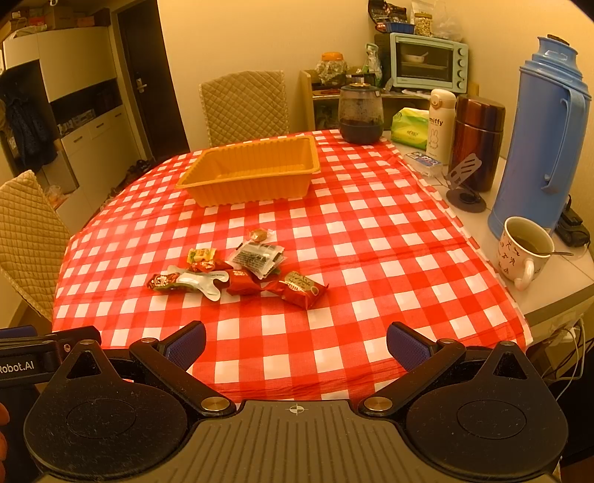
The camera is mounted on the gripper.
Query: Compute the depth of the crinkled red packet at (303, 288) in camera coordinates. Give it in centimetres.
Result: about 32.1 cm
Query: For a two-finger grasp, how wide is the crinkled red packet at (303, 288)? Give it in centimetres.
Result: about 3.6 cm
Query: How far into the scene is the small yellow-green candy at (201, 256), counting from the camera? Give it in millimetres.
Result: about 406 mm
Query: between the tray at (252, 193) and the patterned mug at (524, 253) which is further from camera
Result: the tray
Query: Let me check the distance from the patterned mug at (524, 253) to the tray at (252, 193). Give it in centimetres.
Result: about 45.4 cm
